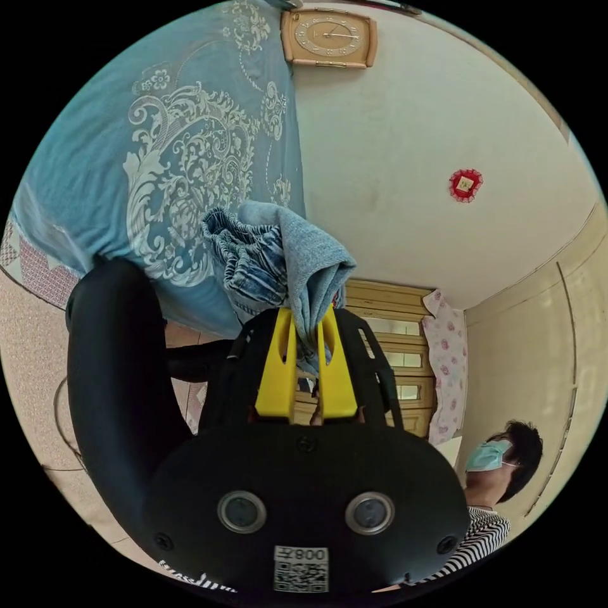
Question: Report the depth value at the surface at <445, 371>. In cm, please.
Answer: Somewhere near 165.8 cm.

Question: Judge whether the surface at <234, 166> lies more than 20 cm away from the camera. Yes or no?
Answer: Yes

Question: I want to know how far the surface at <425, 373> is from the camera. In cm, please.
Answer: 174.9 cm from the camera.

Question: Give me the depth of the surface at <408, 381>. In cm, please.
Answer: 175.1 cm or so.

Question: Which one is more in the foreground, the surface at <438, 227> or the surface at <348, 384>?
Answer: Going with the surface at <348, 384>.

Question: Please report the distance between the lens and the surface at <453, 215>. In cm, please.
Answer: 100.5 cm or so.

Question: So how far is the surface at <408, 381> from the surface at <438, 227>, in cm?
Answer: Straight line: 162.2 cm.

